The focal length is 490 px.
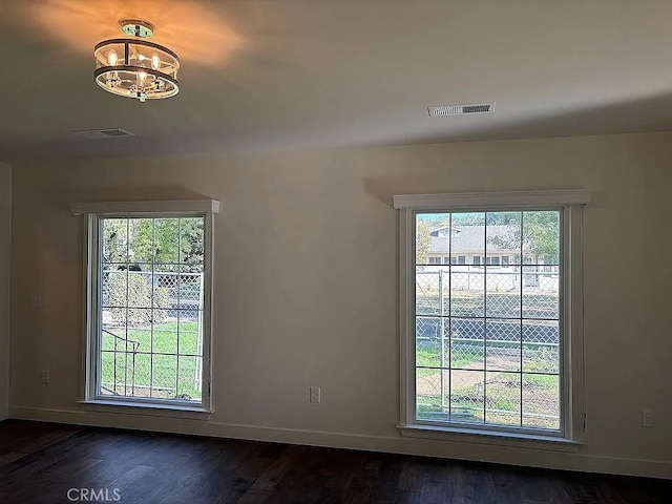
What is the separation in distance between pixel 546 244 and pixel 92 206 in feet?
12.6

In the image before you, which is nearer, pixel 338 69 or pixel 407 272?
pixel 338 69

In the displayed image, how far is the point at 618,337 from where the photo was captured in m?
3.53

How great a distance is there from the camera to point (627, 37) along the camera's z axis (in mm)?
1979

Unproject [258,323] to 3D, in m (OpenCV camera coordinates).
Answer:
(-0.65, 0.60, 4.15)

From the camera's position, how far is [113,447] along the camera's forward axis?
3969 millimetres

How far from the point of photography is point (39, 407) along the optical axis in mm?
4621

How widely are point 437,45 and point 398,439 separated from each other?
2.94 m

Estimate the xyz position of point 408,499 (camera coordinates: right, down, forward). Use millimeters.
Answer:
(463, 1569, 3131)

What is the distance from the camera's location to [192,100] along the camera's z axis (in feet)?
9.22

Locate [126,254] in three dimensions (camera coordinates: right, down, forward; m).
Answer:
(-1.93, 0.02, 4.55)

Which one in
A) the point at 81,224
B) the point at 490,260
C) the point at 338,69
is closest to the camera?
the point at 338,69

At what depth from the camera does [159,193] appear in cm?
436

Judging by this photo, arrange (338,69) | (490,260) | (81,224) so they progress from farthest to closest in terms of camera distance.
1. (81,224)
2. (490,260)
3. (338,69)

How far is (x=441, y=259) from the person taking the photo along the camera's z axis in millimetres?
3891

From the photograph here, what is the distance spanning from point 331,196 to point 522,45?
2.16m

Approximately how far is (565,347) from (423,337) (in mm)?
1035

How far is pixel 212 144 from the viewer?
3918 mm

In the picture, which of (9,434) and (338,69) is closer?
(338,69)

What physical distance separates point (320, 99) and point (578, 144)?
2.03 m

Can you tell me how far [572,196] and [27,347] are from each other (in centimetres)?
491

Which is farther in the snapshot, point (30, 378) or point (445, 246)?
point (30, 378)

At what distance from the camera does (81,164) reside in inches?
178
